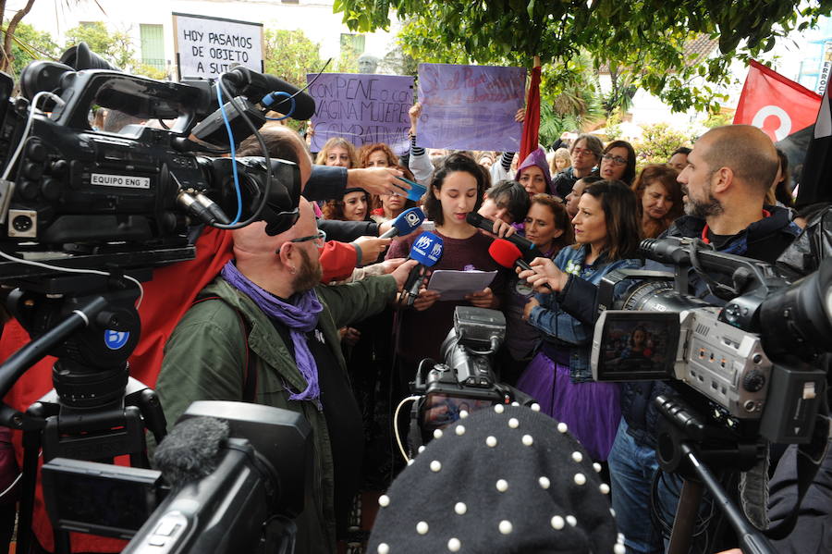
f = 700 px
<question>Jaw opening for the blue microphone near column 425, row 261?</question>
<answer>0.08 m or so.</answer>
<question>How much is the distance from the television camera near column 462, row 375 to the man's purple scarf near column 290, row 319?</question>
<answer>About 0.51 m, straight-line.</answer>
<question>Find which of the television camera near column 462, row 375 and the man's purple scarf near column 290, row 319 lies farther from the camera.</question>
<answer>The man's purple scarf is the farther one.</answer>
<question>how long the handheld microphone near column 513, row 239 in real life</question>
<answer>Around 0.26 m, longest side.</answer>
